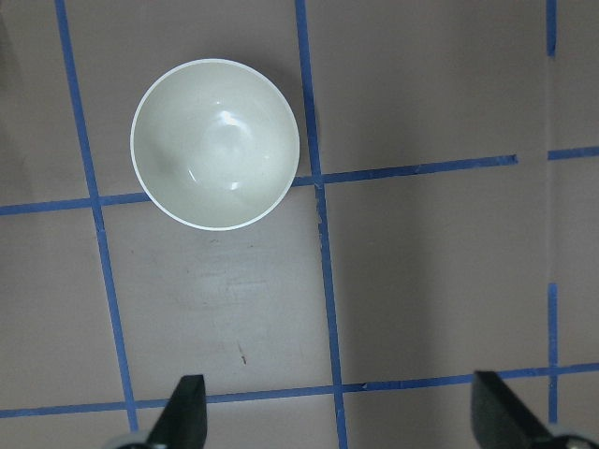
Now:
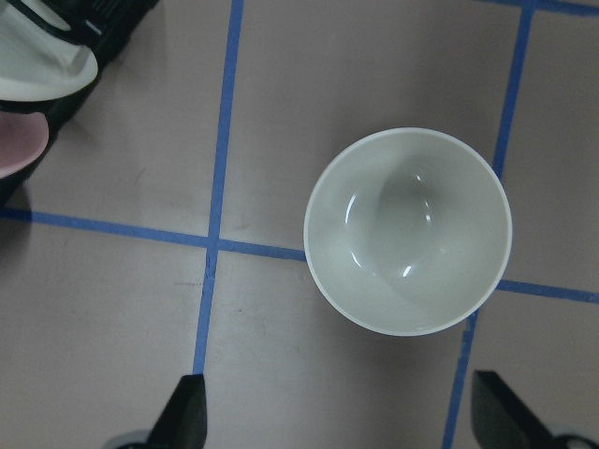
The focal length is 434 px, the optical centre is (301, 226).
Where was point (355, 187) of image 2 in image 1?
[194, 127]
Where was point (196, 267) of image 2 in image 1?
[87, 224]
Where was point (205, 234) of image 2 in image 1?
[87, 195]
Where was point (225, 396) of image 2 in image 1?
[141, 324]
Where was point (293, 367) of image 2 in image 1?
[188, 287]
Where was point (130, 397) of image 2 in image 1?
[67, 343]
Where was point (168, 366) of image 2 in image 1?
[89, 310]
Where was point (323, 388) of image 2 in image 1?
[217, 299]
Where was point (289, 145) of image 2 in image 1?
[132, 106]
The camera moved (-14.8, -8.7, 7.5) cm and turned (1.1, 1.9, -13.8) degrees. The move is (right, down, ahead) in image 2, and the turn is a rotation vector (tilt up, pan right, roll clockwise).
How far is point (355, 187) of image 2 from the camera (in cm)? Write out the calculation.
In image 1: (194, 127)
Lens distortion: small
Without the rotation = (194, 127) rotated by (-1.1, -1.9, 13.8) degrees = (205, 111)
Disparity in x = 205 - 355 = -150 px
Pixels from centre = 205 - 301 = -96 px
Depth = (focal length × move right - pixels from centre × move ahead) / disparity = (434 × (-14.8) - (-96) × 7.5) / (-150) = (-6423.2 - (-720)) / (-150) = -5703.2 / (-150) = 38.0 cm
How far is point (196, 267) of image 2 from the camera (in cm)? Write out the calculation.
In image 1: (87, 224)
Lens distortion: small
Without the rotation = (87, 224) rotated by (-1.1, -1.9, 13.8) degrees = (75, 179)
Disparity in x = 75 - 196 = -121 px
Pixels from centre = 75 - 301 = -226 px
Depth = (focal length × move right - pixels from centre × move ahead) / disparity = (434 × (-14.8) - (-226) × 7.5) / (-121) = (-6423.2 - (-1695)) / (-121) = -4728.2 / (-121) = 39.1 cm
